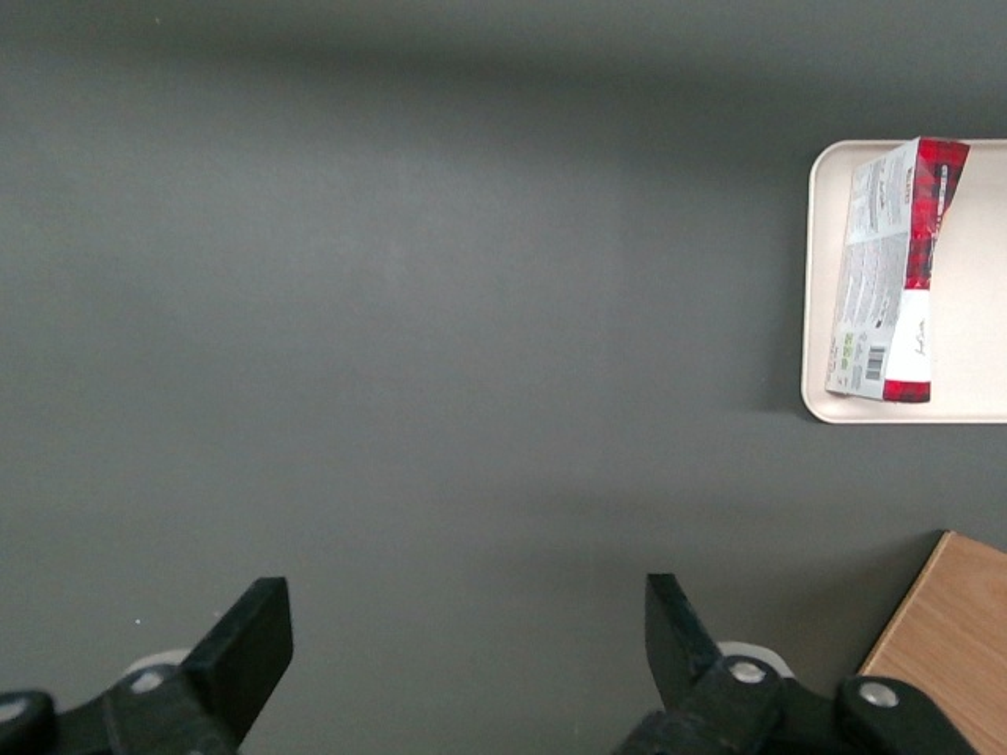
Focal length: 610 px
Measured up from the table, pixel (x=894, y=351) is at four inches.
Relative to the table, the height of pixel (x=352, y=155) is zero inches.
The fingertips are seventeen inches off the table.
